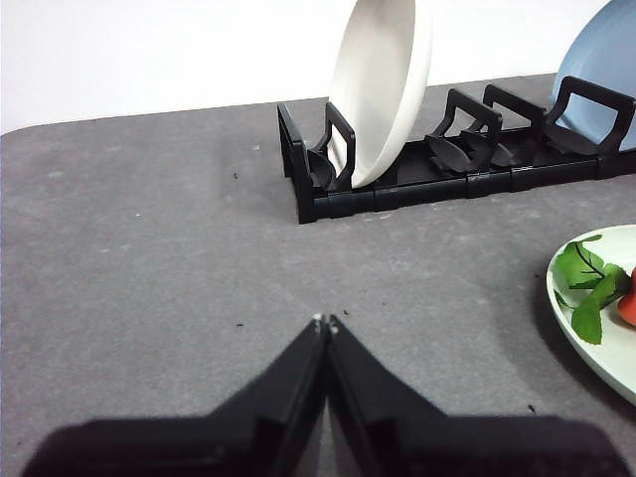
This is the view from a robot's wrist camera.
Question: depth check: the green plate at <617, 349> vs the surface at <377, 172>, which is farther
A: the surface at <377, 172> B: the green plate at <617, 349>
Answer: A

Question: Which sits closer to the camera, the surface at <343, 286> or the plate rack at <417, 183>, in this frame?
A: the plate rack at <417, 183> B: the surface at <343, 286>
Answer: B

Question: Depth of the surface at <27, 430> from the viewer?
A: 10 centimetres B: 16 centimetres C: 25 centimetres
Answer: C

